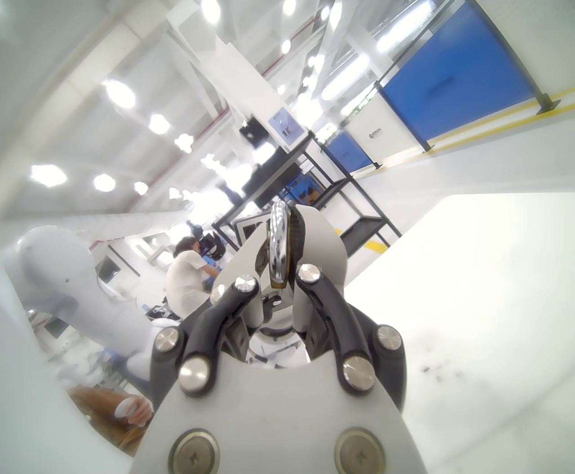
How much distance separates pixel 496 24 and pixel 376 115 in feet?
5.64

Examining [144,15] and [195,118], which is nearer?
[144,15]

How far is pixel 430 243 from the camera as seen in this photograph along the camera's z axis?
0.52 meters

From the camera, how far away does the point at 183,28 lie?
2512mm

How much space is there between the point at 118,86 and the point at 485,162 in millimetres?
4457

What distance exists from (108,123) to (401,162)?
4.61 metres

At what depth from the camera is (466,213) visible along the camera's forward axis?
49.2 centimetres

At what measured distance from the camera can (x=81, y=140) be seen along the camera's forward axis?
3.10 m

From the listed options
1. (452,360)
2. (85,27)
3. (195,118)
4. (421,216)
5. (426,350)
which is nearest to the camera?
(452,360)

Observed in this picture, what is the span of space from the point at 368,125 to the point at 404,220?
199.7cm

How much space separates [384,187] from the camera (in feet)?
10.04

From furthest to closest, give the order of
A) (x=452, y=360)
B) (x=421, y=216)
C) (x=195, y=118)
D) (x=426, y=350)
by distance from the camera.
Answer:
(x=195, y=118) → (x=421, y=216) → (x=426, y=350) → (x=452, y=360)

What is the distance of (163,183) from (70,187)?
1.97 meters

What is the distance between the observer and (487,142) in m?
1.82

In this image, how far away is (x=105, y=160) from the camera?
370.7 centimetres

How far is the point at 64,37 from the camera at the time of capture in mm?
2226

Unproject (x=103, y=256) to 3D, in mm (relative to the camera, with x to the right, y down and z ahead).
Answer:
(-3777, 652, 4299)

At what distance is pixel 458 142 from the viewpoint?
7.341ft

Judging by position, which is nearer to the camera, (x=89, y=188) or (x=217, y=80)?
(x=217, y=80)

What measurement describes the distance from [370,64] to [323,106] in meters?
1.50

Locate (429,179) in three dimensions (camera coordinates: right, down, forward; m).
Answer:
(1.492, -0.480, 2.205)

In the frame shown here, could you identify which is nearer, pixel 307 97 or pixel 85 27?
pixel 85 27

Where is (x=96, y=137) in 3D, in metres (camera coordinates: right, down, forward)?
(-3.014, -1.397, 3.268)
